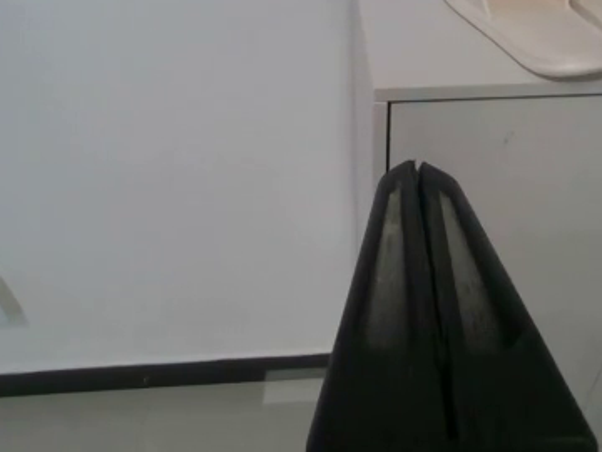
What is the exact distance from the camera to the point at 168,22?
66.3 centimetres

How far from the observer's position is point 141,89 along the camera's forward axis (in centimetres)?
72.1

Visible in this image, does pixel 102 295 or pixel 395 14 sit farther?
pixel 102 295

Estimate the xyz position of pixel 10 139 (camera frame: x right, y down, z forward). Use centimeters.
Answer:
(-38.3, -11.6, 77.1)

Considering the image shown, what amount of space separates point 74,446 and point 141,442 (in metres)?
0.122

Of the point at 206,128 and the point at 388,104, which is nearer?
the point at 388,104

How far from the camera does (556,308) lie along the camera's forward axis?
548 mm

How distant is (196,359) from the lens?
110.2 cm

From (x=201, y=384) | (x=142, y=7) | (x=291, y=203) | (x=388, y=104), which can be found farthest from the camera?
(x=201, y=384)

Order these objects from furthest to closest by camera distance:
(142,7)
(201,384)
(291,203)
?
(201,384)
(291,203)
(142,7)

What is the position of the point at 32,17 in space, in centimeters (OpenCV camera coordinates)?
(-30.9, -24.3, 66.3)

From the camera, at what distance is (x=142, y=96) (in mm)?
728

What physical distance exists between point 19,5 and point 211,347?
2.167 ft

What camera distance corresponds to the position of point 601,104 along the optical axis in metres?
0.383

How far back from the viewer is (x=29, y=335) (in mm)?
1044

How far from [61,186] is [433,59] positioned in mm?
614

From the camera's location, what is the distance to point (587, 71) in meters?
0.361

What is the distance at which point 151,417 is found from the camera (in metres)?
1.105

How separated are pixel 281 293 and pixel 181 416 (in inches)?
13.32

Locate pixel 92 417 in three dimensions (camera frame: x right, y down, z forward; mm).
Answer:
(-395, 366, 1115)

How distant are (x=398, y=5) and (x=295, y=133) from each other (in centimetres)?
30.0

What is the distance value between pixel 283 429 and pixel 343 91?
68.0 cm
